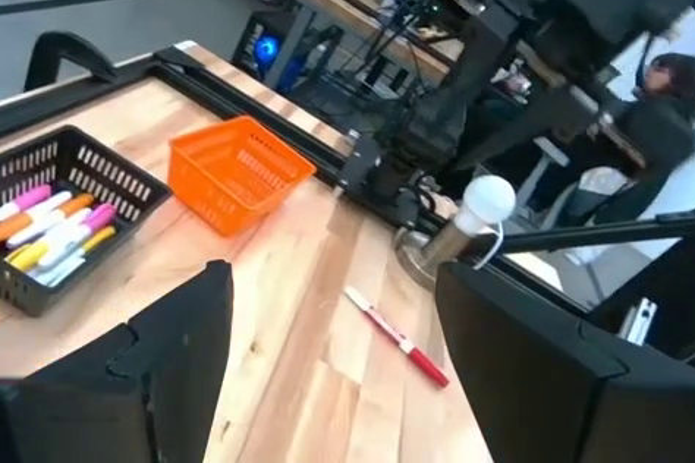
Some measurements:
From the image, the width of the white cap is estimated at 5.6 centimetres.
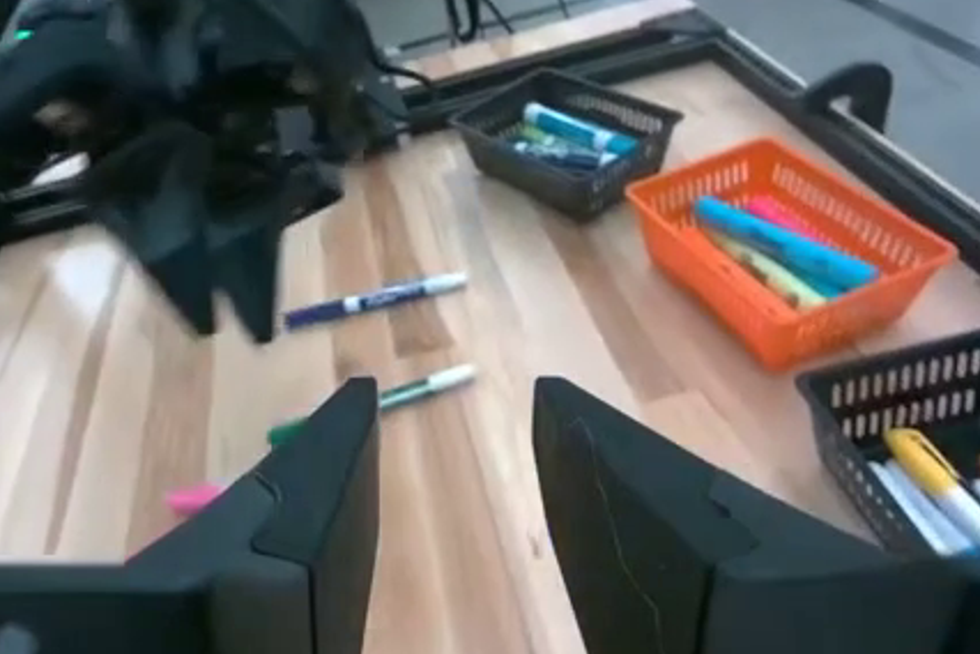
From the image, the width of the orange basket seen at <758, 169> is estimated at 15.3 centimetres.
